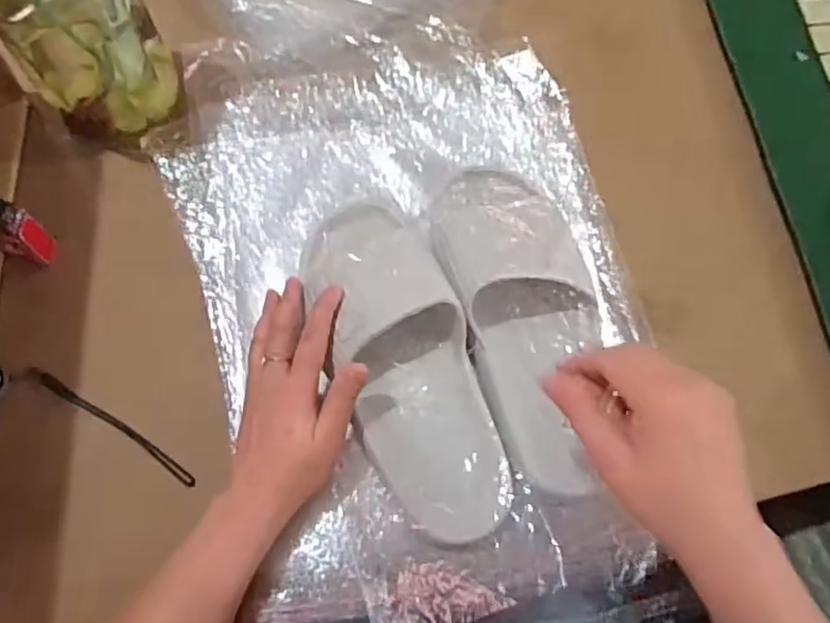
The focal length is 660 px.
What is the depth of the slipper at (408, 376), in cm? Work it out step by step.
Edge pixels: (350, 206), (472, 543)
Real size across the line of sight ≈ 26.8 cm
Size in the image = sqrt((472 - 350)^2 + (543 - 206)^2) = 358 px
Depth = focal length * real size / size in the image = 660 * 26.8 / 358 = 49.4 cm
